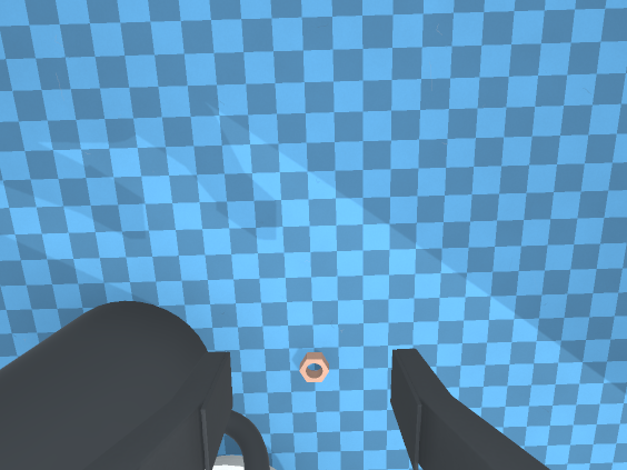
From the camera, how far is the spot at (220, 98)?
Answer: The z-distance from the camera to the spot at (220, 98) is 0.16m.
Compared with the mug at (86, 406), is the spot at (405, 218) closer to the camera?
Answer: no
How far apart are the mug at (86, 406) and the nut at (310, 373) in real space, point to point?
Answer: The real-world distance between the mug at (86, 406) and the nut at (310, 373) is approximately 0.10m.
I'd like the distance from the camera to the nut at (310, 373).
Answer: Looking through the camera, the nut at (310, 373) is about 0.19m away.
